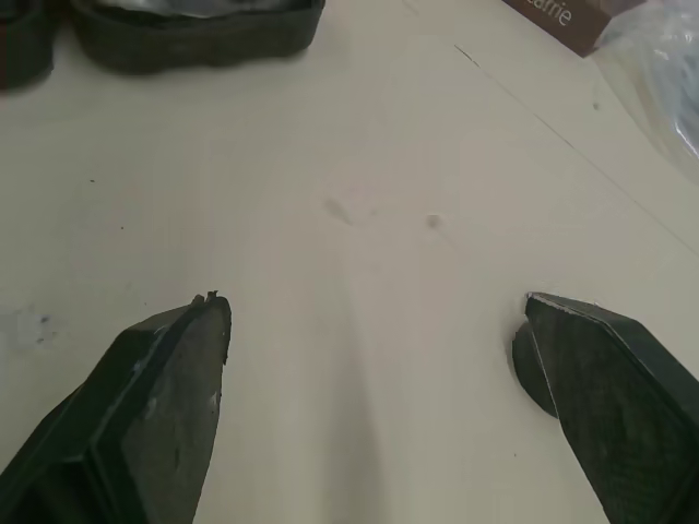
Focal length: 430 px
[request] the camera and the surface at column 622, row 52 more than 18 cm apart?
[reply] yes
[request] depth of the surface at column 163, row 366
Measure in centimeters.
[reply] approx. 6.3 cm
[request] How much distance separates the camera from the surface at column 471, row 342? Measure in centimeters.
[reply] approx. 18.2 cm
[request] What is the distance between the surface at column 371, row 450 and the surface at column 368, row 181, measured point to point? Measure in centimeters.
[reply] approx. 13.0 cm
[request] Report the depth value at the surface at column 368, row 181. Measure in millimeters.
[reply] approx. 222 mm
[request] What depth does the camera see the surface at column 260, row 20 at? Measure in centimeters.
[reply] approx. 23.3 cm
